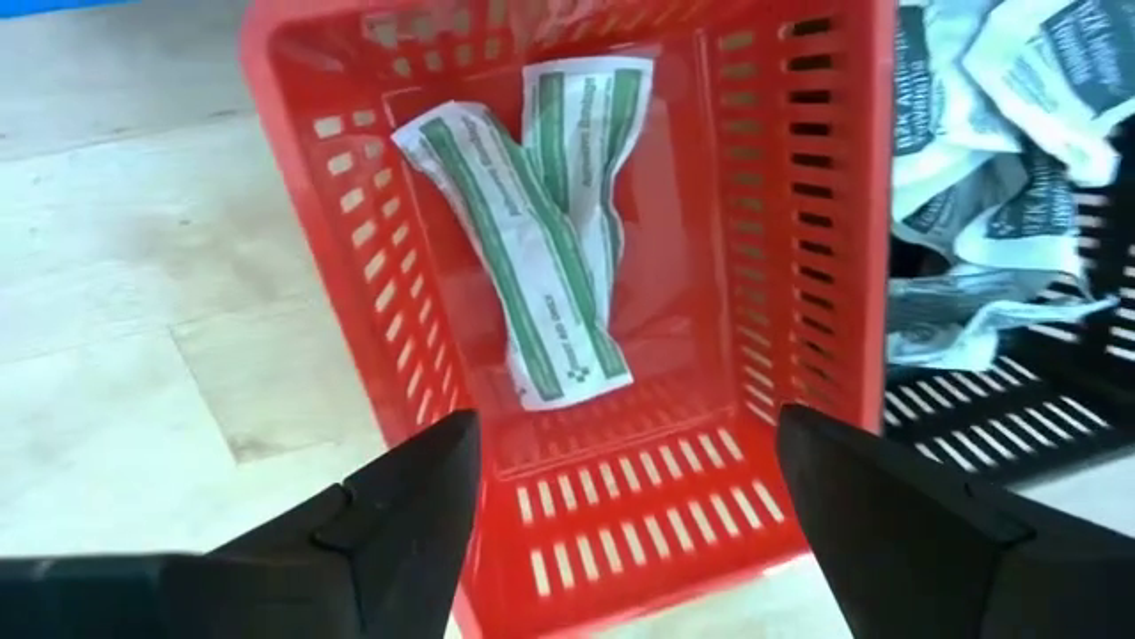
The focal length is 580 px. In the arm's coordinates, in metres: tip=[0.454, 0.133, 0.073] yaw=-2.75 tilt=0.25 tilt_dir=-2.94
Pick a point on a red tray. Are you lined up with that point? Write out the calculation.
Red tray: pixel (383, 304)
Going straight down, the gripper lands at: (562, 321)
Error right in the picture ≈ -0.043 m
Error up in the picture ≈ 0.018 m
Picture right, in the arm's axes = (cos(yaw), sin(yaw)) = (cos(-2.75), sin(-2.75)) = (-0.924, -0.382)
Picture up, in the arm's axes = (-sin(yaw), cos(yaw)) = (0.382, -0.924)
Move = error right * picture right + error up * picture up = -0.043 * (-0.924, -0.382) + 0.018 * (0.382, -0.924) = (0.047, 0.000) m
New position = tip + move = (0.454, 0.133) + (0.047, 0.000) = (0.501, 0.133) m
Length of the move = sqrt(0.047^2 + 0.000^2) = 0.047 m
Lined up (within 0.02 m)? 0.047 >= 0.02, so no
